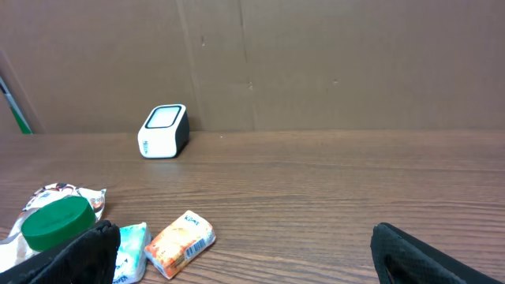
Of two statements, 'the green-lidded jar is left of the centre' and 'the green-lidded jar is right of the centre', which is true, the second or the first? the first
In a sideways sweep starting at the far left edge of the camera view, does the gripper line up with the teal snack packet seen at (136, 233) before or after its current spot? before
